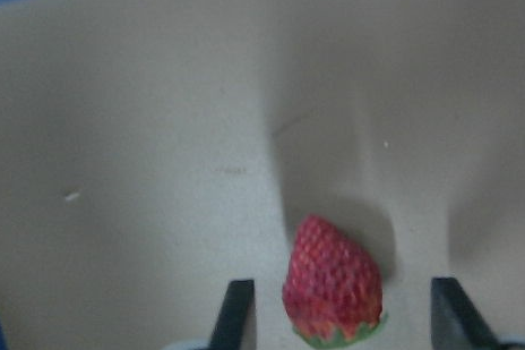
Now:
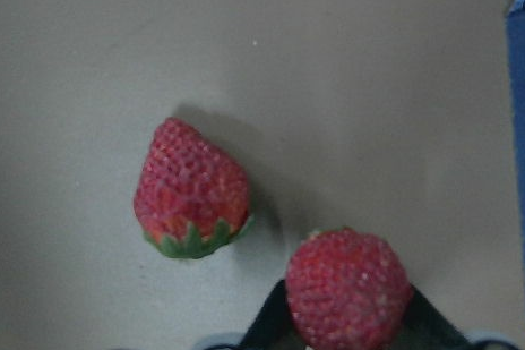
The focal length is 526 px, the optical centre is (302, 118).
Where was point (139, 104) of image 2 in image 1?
[277, 200]
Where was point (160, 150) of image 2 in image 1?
[305, 251]
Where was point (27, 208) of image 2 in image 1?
[178, 289]
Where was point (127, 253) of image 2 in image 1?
[267, 329]
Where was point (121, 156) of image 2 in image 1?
[261, 246]
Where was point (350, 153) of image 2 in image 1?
[477, 246]
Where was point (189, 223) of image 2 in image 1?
[335, 327]
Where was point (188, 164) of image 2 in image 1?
[332, 272]
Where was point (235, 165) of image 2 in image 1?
[373, 266]
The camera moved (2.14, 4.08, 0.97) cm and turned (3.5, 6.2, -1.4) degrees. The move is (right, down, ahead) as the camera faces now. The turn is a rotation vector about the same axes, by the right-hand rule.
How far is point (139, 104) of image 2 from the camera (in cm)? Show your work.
In image 1: (277, 200)
Lens distortion: small
Without the rotation = (277, 200) rotated by (-3.5, -6.2, 1.4) degrees = (216, 233)
Shift in y = 233 - 104 = 129 px
Pixels from centre = 233 - 118 = 115 px
Depth = (focal length × move down - pixels from centre × move ahead) / shift = (526 × 4.08 - 115 × 0.97) / 129 = (2146.08 - 111.55) / 129 = 2034.53 / 129 = 15.8 cm
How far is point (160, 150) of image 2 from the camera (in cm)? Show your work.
In image 1: (305, 251)
Lens distortion: small
Without the rotation = (305, 251) rotated by (-3.5, -6.2, 1.4) degrees = (244, 286)
Shift in y = 286 - 150 = 136 px
Pixels from centre = 286 - 118 = 168 px
Depth = (focal length × move down - pixels from centre × move ahead) / shift = (526 × 4.08 - 168 × 0.97) / 136 = (2146.08 - 162.96) / 136 = 1983.12 / 136 = 14.6 cm
